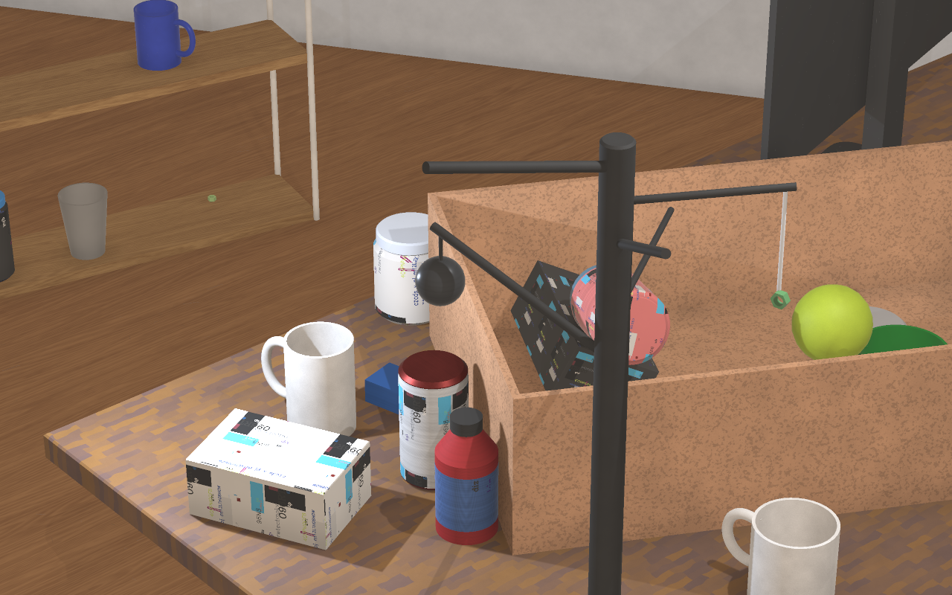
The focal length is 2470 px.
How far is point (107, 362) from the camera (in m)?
3.90
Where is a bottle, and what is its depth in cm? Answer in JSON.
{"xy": [466, 480], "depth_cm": 224.5}
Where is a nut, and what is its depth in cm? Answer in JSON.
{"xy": [777, 303], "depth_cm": 194.3}
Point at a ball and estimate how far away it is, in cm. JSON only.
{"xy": [439, 281], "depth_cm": 203.7}
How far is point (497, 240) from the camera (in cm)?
255.6
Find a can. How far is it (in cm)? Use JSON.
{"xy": [428, 410], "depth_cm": 230.8}
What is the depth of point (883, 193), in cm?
262.6
